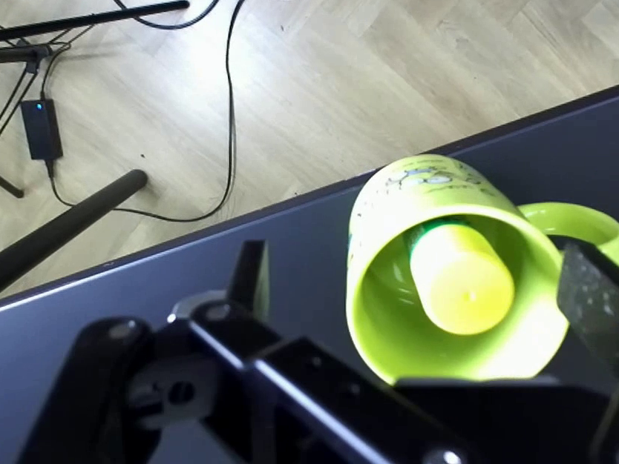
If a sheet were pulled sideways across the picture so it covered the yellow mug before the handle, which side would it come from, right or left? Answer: left
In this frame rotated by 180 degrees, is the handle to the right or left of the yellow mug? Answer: left
